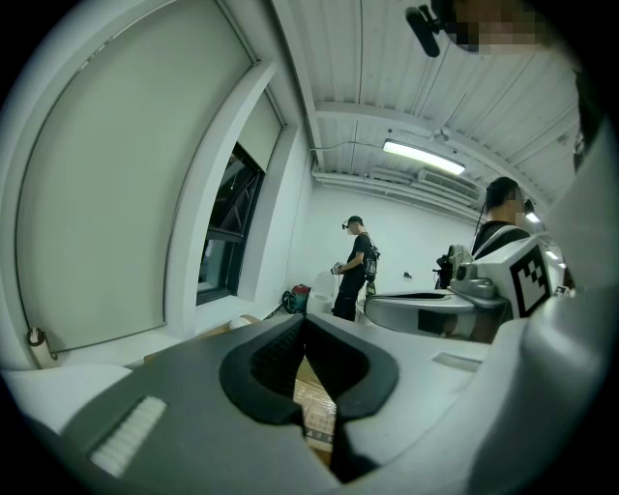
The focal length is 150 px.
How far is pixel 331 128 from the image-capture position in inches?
70.60

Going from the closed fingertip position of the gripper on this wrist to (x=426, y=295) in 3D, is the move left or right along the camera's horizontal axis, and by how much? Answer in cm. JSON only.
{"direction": "right", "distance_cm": 13.5}

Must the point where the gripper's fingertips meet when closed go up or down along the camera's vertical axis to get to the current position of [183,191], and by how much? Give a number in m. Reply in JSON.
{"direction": "up", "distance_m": 0.366}

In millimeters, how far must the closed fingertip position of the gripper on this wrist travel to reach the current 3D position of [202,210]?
832

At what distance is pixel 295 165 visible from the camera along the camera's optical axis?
1767mm

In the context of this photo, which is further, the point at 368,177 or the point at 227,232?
the point at 368,177

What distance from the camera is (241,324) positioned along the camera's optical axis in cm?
75.9

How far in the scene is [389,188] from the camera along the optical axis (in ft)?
7.776

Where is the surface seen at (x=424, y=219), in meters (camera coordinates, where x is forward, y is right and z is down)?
(2.568, 2.464, -0.536)

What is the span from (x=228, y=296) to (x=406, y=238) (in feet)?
10.377

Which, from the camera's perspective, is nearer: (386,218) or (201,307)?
(201,307)

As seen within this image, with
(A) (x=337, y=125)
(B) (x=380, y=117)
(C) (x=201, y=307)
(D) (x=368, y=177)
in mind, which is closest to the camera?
(C) (x=201, y=307)

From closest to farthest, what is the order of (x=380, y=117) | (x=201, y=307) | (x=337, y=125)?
(x=201, y=307), (x=380, y=117), (x=337, y=125)

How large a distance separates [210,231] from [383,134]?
243.1 centimetres

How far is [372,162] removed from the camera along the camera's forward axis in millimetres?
2318

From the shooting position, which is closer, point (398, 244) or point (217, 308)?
point (217, 308)

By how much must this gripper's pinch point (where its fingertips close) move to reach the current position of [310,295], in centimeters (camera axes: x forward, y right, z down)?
(221.4, 6.2, 76.8)

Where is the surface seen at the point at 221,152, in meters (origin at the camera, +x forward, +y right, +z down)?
(0.683, -0.482, -0.532)

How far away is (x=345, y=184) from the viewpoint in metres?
2.632

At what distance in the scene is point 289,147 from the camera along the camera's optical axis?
1.522 metres

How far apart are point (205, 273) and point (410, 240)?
342.1 centimetres

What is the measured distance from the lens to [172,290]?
65.0 cm

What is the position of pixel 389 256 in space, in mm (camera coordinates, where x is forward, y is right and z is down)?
(2635, 1615, 221)

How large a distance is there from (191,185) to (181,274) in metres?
0.500

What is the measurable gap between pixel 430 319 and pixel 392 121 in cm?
200.4

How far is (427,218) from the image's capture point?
2.559 meters

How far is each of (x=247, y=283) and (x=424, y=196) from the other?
10.625 ft
